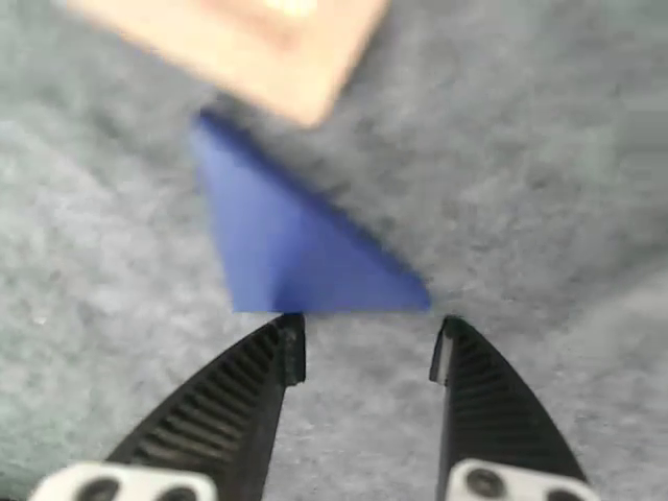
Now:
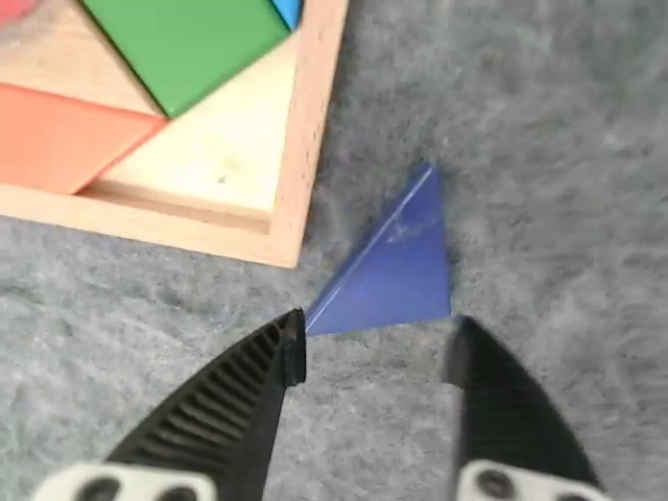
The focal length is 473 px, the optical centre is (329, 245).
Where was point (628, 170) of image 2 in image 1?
out of view
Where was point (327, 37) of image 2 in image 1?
out of view
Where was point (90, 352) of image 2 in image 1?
out of view
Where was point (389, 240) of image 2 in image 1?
moved
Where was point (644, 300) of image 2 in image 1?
out of view
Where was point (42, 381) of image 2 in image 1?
out of view
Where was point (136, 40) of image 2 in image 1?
out of view
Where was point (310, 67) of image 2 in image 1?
out of view
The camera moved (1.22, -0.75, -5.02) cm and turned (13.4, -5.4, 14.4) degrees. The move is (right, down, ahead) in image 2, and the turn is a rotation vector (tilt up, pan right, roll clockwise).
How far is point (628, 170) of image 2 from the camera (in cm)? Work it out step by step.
Match in image 1: out of view, so can't triangulate
Estimated depth ≈ 13.0 cm
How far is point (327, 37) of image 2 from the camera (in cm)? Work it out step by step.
Match in image 1: out of view, so can't triangulate
Estimated depth ≈ 11.8 cm
